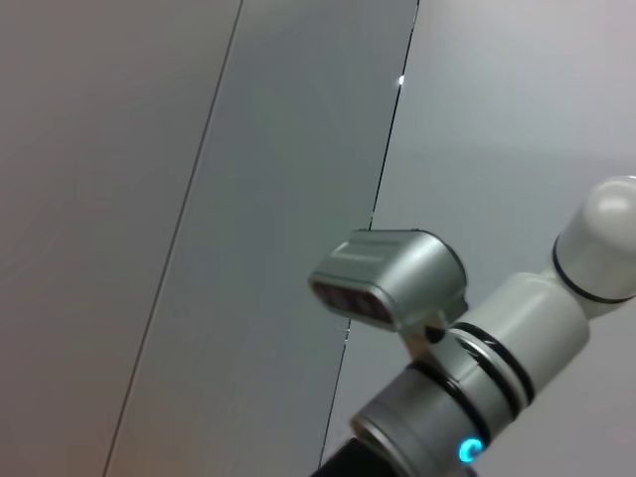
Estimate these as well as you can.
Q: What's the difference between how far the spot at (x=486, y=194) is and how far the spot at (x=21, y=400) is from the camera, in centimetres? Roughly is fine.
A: Roughly 42 centimeters.
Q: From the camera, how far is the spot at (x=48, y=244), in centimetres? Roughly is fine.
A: About 43 centimeters.
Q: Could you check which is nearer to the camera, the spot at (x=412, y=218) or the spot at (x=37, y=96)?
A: Should be the spot at (x=37, y=96).
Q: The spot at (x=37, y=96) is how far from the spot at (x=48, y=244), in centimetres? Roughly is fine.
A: I get 10 centimeters.
